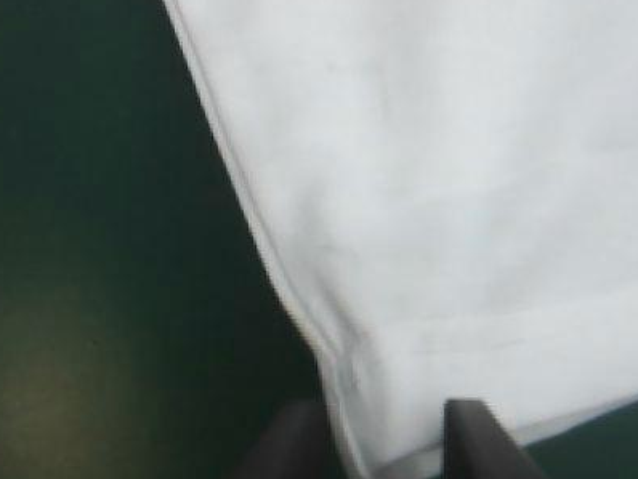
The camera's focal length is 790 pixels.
<question>Report the depth value at the surface at (44, 80). Measure in centimeters.</question>
<answer>About 19.9 cm.</answer>
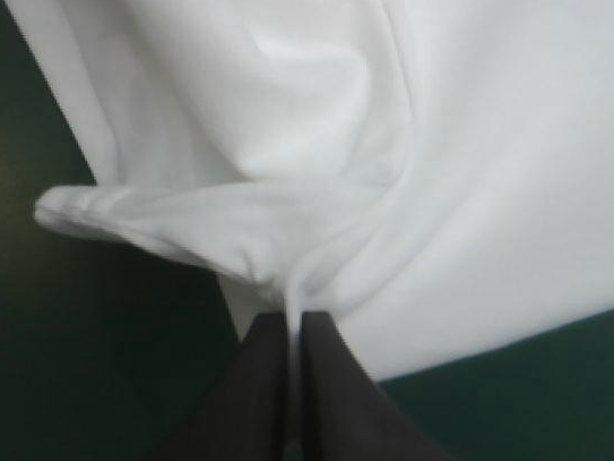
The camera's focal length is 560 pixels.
<question>Report the depth value at the surface at (572, 50). Measure in centimeters.</question>
<answer>About 17.0 cm.</answer>
